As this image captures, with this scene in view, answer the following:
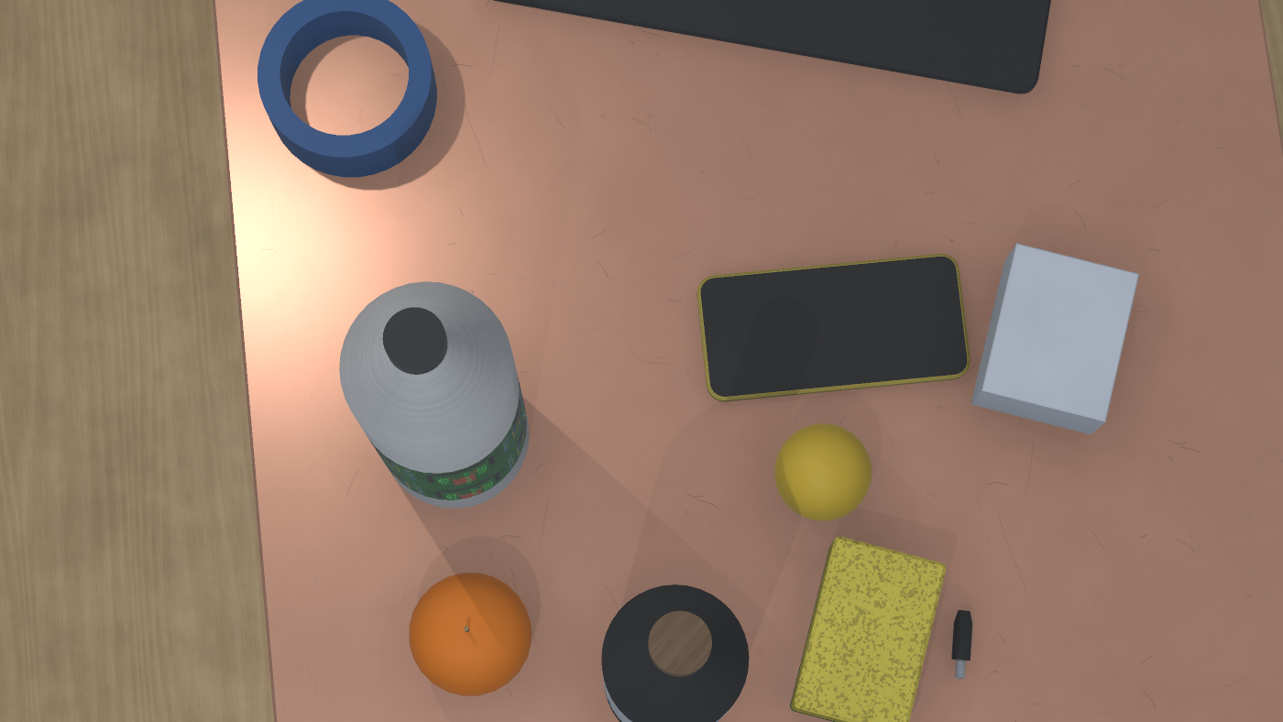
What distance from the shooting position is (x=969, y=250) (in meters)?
1.58

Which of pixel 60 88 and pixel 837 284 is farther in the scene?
pixel 60 88

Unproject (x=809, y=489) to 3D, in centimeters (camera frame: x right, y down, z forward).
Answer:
(9.6, 7.4, 149.8)

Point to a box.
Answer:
(1055, 339)

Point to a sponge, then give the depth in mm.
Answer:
(868, 634), 1496 mm

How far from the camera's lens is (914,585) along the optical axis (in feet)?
4.92

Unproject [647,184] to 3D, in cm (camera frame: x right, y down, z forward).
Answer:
(0.4, -10.7, 158.2)

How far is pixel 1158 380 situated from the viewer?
1563 mm

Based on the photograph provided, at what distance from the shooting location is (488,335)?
1.31 m

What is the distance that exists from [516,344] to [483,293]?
37mm

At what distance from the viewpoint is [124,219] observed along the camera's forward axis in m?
2.23

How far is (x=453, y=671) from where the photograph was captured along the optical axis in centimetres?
147.2

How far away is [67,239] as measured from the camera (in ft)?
7.31

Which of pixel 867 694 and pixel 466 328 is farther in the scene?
pixel 867 694

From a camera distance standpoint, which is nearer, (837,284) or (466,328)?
(466,328)

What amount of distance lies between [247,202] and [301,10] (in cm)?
12.1

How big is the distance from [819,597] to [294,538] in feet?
1.02

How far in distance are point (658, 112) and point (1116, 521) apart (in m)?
0.37

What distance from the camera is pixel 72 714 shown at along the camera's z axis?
2158 mm
